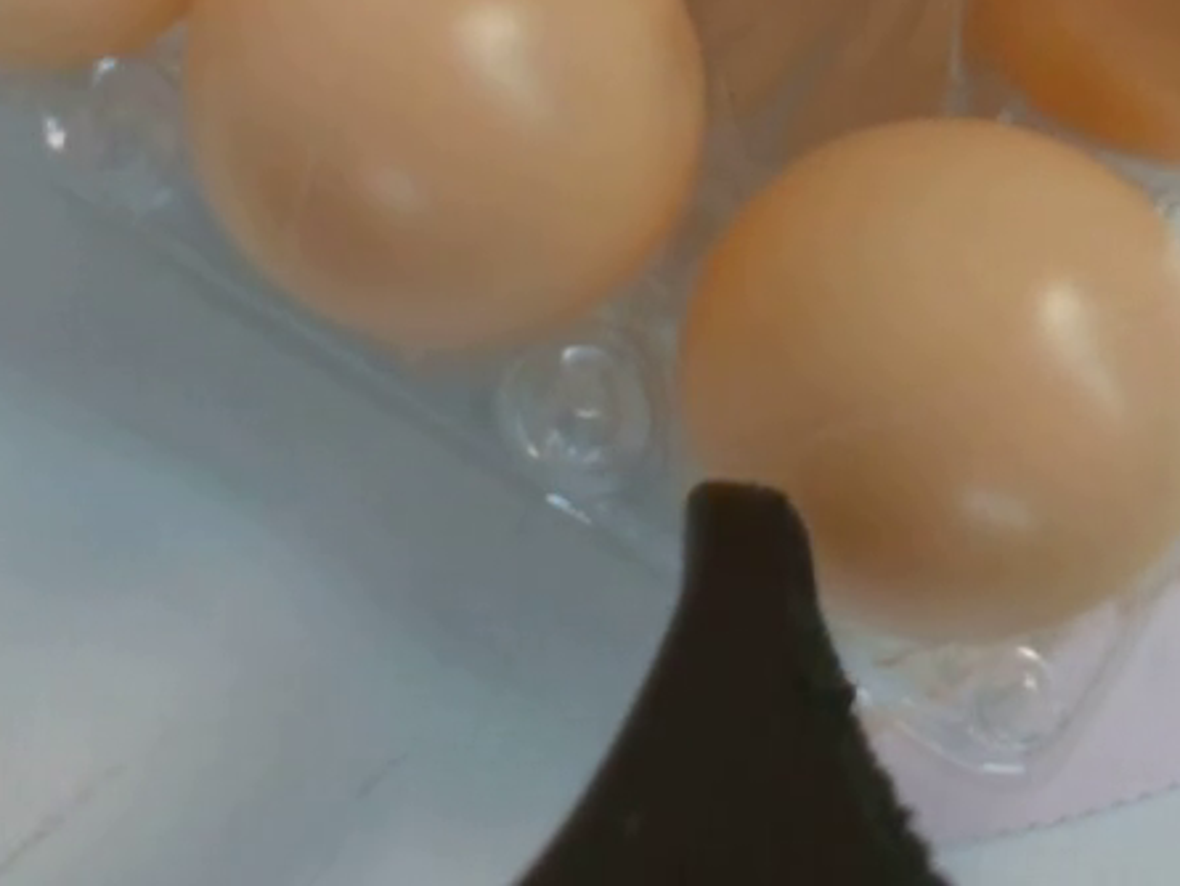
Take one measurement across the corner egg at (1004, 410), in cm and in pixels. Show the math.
Physical size ≈ 4.2 cm
Edge pixels: (773, 184), (1154, 556)
Apparent size = sqrt((1154 - 773)^2 + (556 - 184)^2) = 532 px
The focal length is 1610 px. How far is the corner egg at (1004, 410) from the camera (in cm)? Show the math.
Distance = focal length * physical size / apparent size = 1610 * 4.2 / 532 = 12.7 cm
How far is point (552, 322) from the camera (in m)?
0.139
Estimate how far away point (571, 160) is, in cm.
12.8
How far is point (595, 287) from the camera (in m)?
0.136
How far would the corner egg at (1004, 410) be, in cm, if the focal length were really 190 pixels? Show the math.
Distance = focal length * physical size / apparent size = 190 * 4.2 / 532 = 1.5 cm
